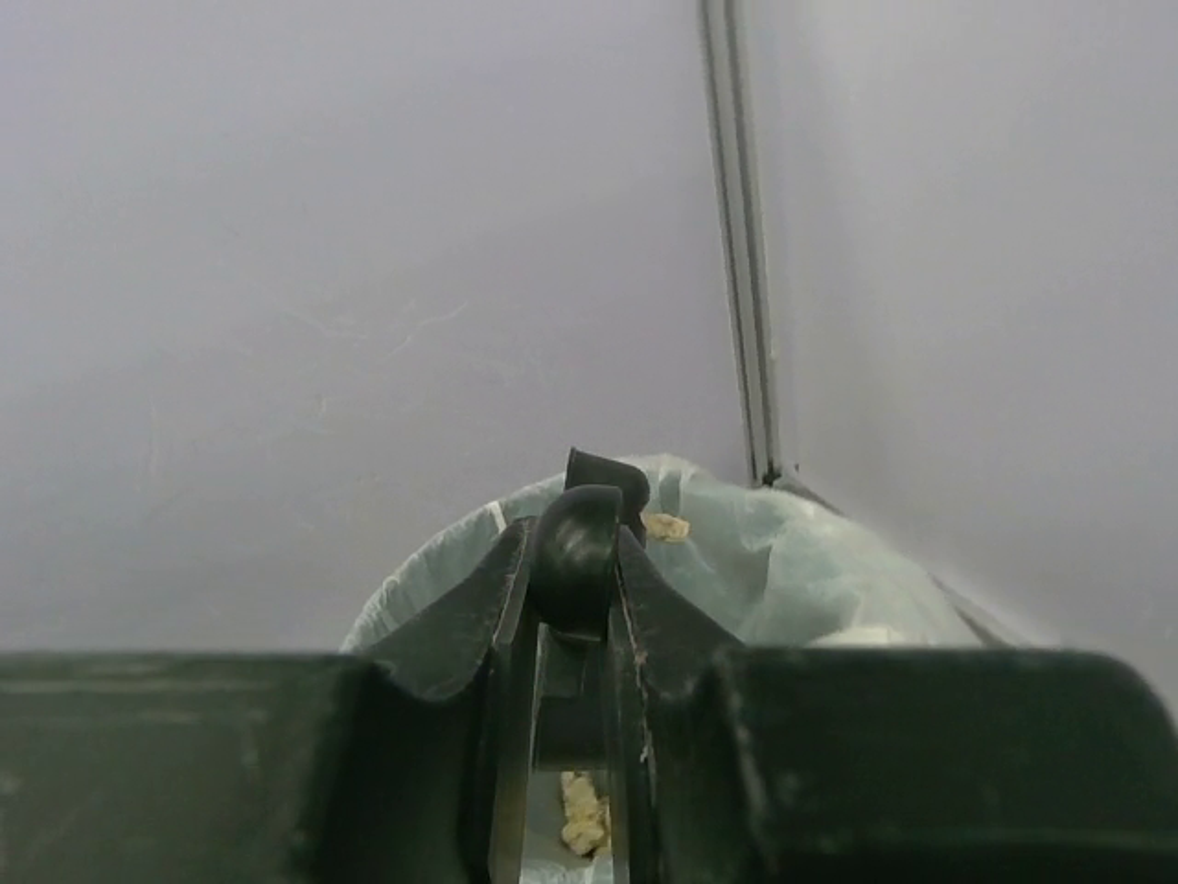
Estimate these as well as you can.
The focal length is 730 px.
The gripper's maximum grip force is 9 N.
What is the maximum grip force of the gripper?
The gripper's maximum grip force is 9 N.
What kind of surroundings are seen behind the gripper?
Plain, pale grey walls or panels meet at a corner with a metal strip.
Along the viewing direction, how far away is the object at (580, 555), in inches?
4.5 inches
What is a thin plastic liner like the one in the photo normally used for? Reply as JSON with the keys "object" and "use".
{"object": "plastic liner", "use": "lining a container to hold its contents and keep it clean"}
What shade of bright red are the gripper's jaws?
They aren't red; they're dark, blackish green.
